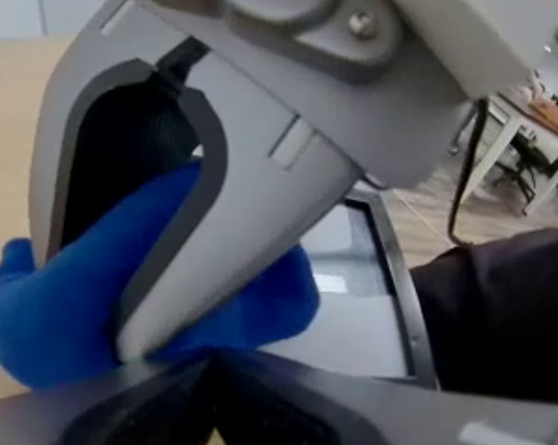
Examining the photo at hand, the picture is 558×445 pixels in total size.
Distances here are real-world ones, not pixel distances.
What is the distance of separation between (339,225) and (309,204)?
0.124 meters

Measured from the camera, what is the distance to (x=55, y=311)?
3.01 inches

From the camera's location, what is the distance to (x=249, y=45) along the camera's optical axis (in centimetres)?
7.3

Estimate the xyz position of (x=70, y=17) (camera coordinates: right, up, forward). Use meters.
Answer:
(-0.893, 0.965, 0.881)

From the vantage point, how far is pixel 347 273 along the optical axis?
172 mm

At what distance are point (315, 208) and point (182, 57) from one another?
0.067m

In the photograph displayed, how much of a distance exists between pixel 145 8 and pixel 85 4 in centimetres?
144.2

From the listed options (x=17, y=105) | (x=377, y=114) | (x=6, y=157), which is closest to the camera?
(x=377, y=114)

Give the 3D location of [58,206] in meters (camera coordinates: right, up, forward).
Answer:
(-0.084, 0.006, 0.088)

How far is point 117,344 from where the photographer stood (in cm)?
9.1

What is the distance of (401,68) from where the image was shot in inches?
2.67

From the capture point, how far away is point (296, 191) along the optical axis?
81 mm

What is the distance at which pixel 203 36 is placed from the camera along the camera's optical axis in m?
0.075

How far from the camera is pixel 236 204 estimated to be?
83mm

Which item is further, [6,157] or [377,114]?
[6,157]

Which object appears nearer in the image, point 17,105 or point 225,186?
point 225,186

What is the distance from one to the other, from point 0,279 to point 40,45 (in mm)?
476

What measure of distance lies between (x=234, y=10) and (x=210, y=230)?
63mm

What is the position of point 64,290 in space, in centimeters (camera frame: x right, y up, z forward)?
(-7.4, -2.5, 7.9)

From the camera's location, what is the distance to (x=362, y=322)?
5.99 inches

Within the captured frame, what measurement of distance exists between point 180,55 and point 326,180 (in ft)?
0.209

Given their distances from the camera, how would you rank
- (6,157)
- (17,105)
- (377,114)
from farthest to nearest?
(17,105) > (6,157) > (377,114)
